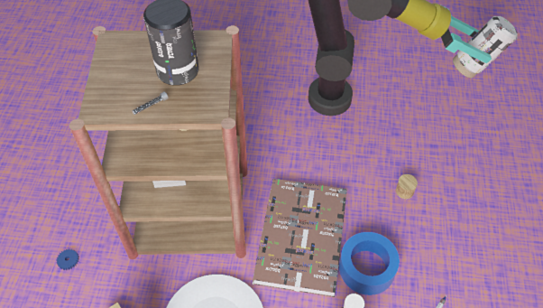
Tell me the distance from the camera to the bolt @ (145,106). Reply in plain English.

In camera coordinates, the bolt @ (145,106) has a depth of 0.87 m.

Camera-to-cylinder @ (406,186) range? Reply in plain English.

From where the picture was taken, the cylinder @ (406,186) is about 1.26 m away.

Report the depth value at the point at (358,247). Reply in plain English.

The camera depth at the point at (358,247) is 1.19 m.

